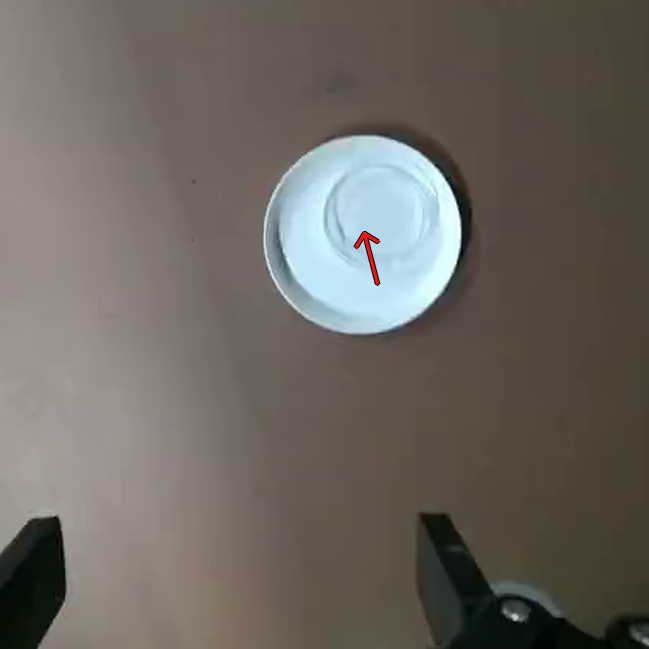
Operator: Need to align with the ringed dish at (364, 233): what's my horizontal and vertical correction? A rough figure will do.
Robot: 89 millimetres to the right, 78 millimetres up
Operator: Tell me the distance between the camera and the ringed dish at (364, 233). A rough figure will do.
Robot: 576 millimetres
